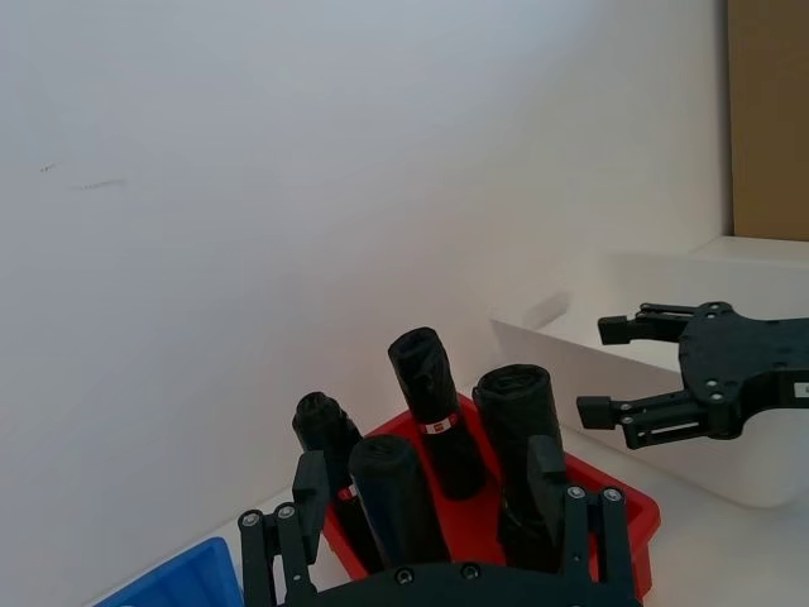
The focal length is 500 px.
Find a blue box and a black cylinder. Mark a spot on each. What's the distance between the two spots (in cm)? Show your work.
Blue box: pixel (197, 578), depth ~ 39.1 cm
Black cylinder: pixel (417, 354), depth ~ 39.3 cm
Offset across the image ~ 24.9 cm
Depth offset = 39.3 - 39.1 = 0.2 cm
Total distance = sqrt(offset across the image**2 + depth offset**2) = sqrt(24.9**2 + 0.2**2) = 24.9 cm
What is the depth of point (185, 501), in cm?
49.4
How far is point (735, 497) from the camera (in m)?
0.366
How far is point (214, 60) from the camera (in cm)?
43.8
